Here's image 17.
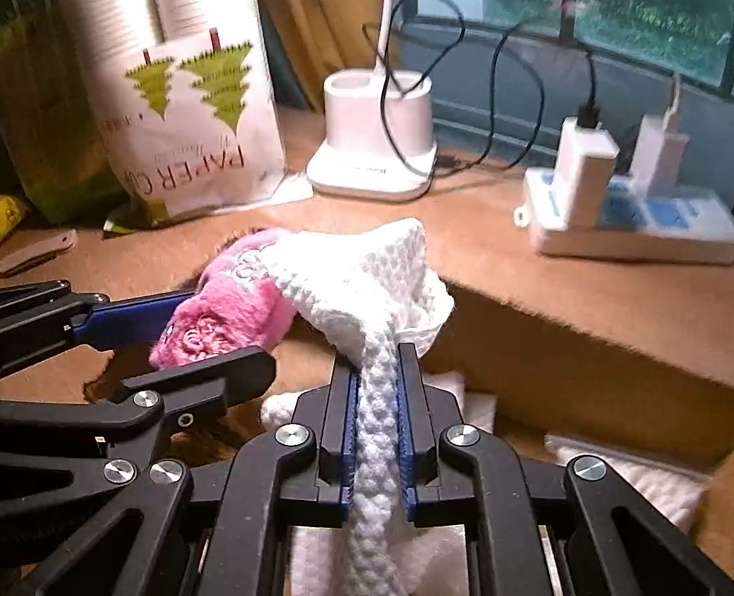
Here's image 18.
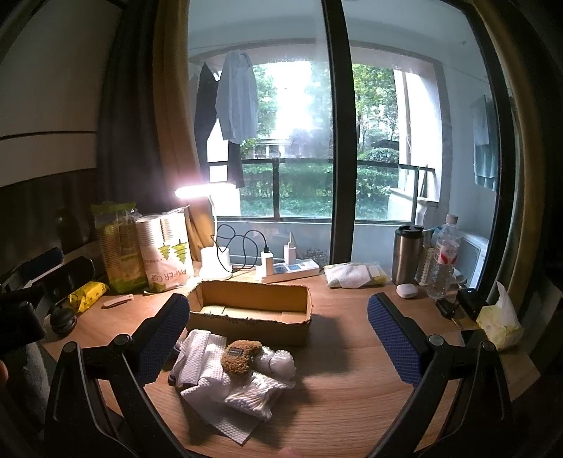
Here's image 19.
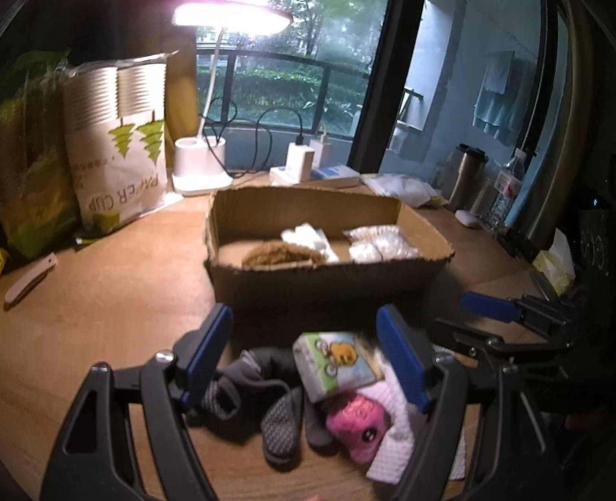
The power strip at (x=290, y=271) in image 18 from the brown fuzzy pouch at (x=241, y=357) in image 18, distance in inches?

around 14.3 inches

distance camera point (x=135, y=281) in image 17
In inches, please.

around 10.6 inches

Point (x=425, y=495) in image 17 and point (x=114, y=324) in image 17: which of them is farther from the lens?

point (x=114, y=324) in image 17

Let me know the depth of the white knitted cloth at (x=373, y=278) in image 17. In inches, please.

around 4.9 inches

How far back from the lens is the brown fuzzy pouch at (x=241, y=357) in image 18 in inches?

around 11.5 inches

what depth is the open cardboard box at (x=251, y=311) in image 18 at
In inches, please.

around 18.9 inches

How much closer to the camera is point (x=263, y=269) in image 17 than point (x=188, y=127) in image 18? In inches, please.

16.6 inches

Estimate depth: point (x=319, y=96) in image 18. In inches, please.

around 25.7 inches

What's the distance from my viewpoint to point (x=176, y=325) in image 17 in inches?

around 5.3 inches

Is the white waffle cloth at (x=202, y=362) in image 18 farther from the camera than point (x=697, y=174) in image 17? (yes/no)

no

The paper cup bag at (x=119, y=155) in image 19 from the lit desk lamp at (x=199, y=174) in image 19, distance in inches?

around 6.8 inches

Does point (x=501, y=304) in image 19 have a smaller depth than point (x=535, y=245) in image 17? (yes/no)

yes

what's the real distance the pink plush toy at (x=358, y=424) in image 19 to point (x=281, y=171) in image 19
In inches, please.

around 16.1 inches

